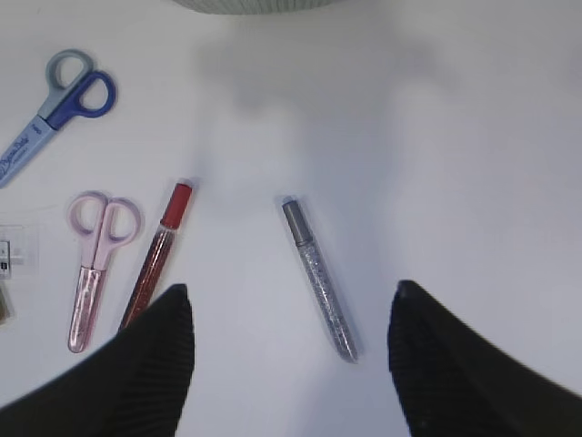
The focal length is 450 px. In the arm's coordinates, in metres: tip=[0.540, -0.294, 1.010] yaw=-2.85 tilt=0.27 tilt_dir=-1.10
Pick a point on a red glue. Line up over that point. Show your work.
Red glue: pixel (155, 264)
Going straight down, the gripper lands at: (297, 188)
Offset right in the image ≈ -0.105 m
Offset up in the image ≈ -0.055 m
Image right, in the arm's axes = (cos(yaw), sin(yaw)) = (cos(-2.85), sin(-2.85)) = (-0.958, -0.287)
Image up, in the arm's axes = (-sin(yaw), cos(yaw)) = (0.287, -0.958)
Move = offset right × image right + offset up × image up = -0.105 × (-0.958, -0.287) + (-0.055) × (0.287, -0.958) = (0.085, 0.083) m
Target = tip + move = (0.540, -0.294) + (0.085, 0.083) = (0.625, -0.211) m
Distance to move = √(0.085² + 0.083²) = 0.119 m
Lined up before moving (within 0.02 m)? 0.119 ≥ 0.02, so no
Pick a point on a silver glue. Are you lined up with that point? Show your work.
Silver glue: pixel (317, 277)
Going straight down, the gripper lands at: (297, 188)
Offset right in the image ≈ 0.014 m
Offset up in the image ≈ -0.064 m
Image right, in the arm's axes = (cos(yaw), sin(yaw)) = (cos(-2.85), sin(-2.85)) = (-0.958, -0.287)
Image up, in the arm's axes = (-sin(yaw), cos(yaw)) = (0.287, -0.958)
Move = offset right × image right + offset up × image up = 0.014 × (-0.958, -0.287) + (-0.064) × (0.287, -0.958) = (-0.032, 0.057) m
Target = tip + move = (0.540, -0.294) + (-0.032, 0.057) = (0.508, -0.237) m
Distance to move = √((-0.032)² + 0.057²) = 0.065 m
Lined up (within 0.02 m)? 0.065 ≥ 0.02, so no
